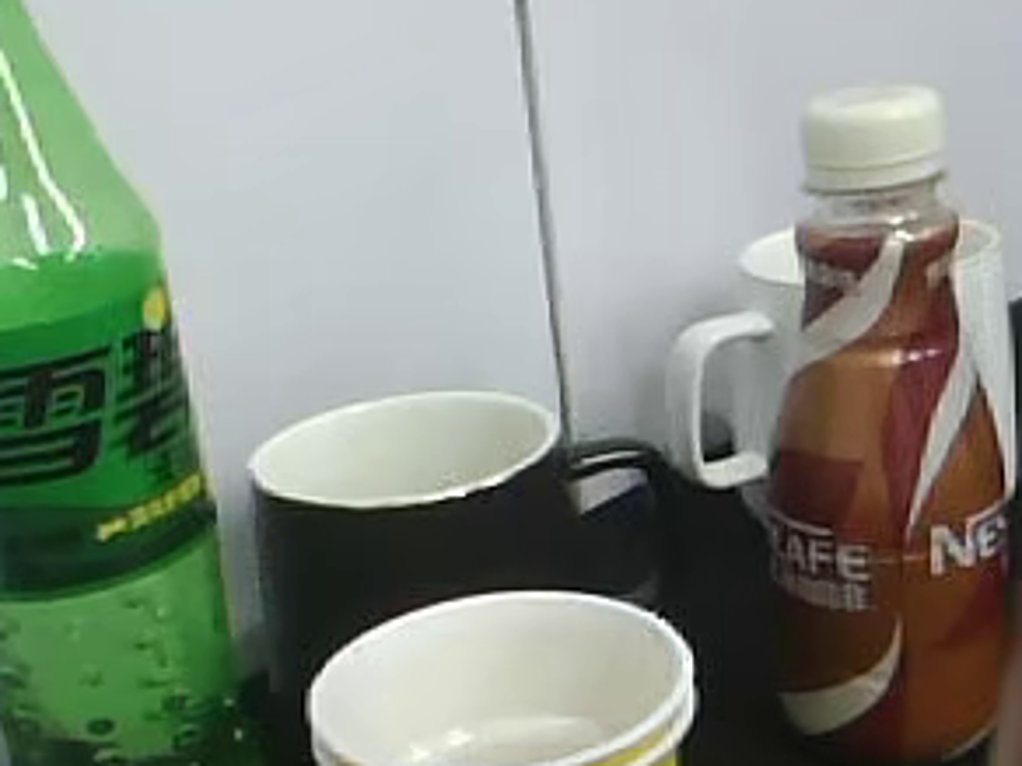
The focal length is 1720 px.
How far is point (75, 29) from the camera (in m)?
0.453
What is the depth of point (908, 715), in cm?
42.5
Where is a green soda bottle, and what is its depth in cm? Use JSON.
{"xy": [22, 295], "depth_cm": 34.4}
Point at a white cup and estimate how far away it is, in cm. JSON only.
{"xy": [761, 337], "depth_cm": 56.1}
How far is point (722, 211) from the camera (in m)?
0.634
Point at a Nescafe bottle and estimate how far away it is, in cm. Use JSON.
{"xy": [883, 515], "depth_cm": 40.9}
